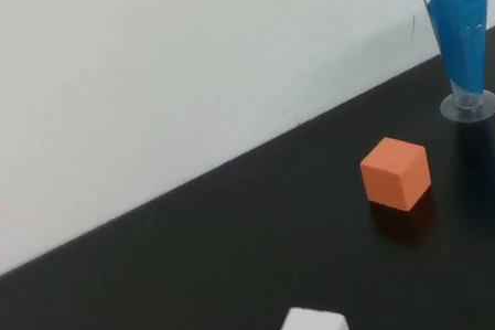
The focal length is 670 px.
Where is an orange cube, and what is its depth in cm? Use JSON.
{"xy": [394, 170], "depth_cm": 50.6}
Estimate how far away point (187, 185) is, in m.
0.611
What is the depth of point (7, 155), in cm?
52.1
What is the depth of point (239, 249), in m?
0.518
